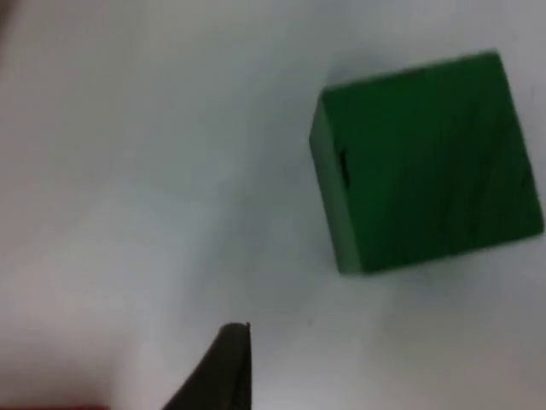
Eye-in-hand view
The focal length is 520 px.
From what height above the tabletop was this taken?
~18.6cm.
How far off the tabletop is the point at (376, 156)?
~5.3cm.
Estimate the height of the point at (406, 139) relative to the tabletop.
~5.3cm.
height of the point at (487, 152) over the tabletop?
~5.3cm.
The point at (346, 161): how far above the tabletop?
~5.3cm.
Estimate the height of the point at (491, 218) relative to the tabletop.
~5.2cm.
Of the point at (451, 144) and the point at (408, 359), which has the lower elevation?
The point at (408, 359).
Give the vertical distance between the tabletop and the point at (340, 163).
~5.2cm.
